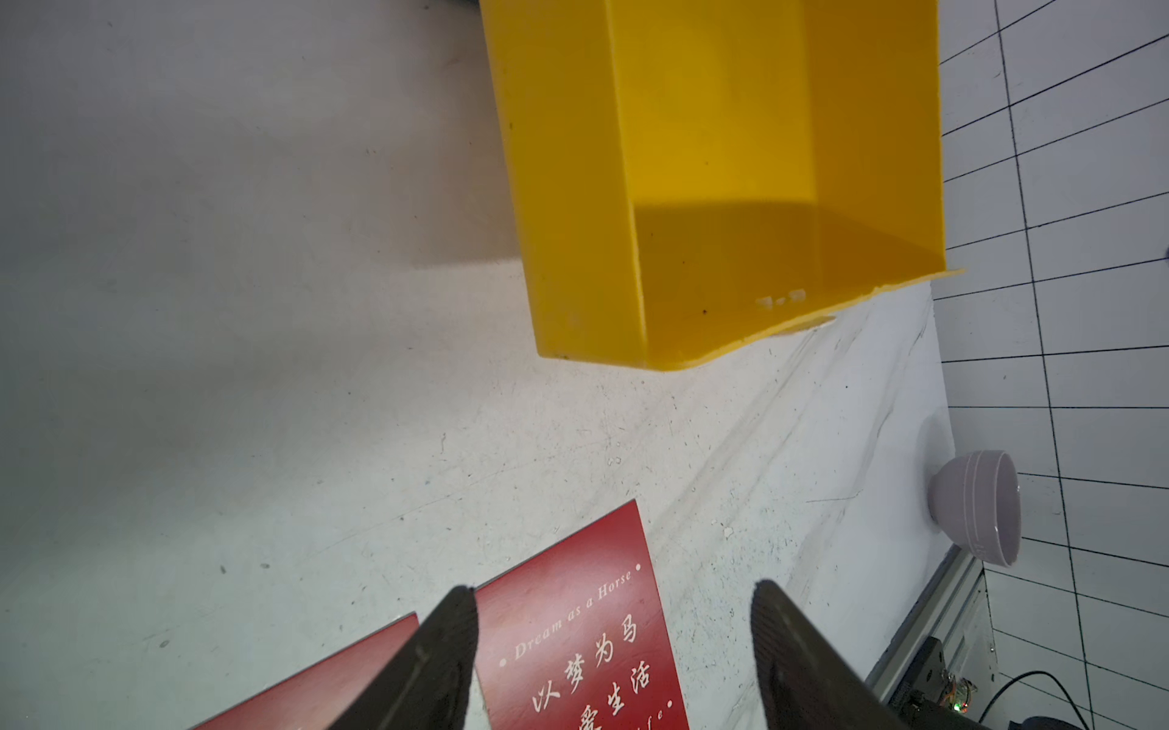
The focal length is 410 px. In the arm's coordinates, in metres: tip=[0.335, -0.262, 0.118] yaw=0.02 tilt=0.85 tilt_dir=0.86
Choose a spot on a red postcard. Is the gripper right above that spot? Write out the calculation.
Red postcard: pixel (574, 660)
Where the gripper would land: (461, 518)
Offset right in the picture ≈ 0.058 m
Offset up in the picture ≈ -0.069 m
Picture right, in the arm's axes = (cos(yaw), sin(yaw)) = (cos(0.02), sin(0.02)) = (1.000, 0.020)
Picture up, in the arm's axes = (-sin(yaw), cos(yaw)) = (-0.020, 1.000)
Move = offset right × picture right + offset up × picture up = 0.058 × (1.000, 0.020) + (-0.069) × (-0.020, 1.000) = (0.059, -0.068) m
Target = tip + move = (0.335, -0.262) + (0.059, -0.068) = (0.394, -0.330) m
Distance to move = √(0.059² + (-0.068)²) = 0.090 m
Lined up (within 0.02 m)? 0.090 ≥ 0.02, so no
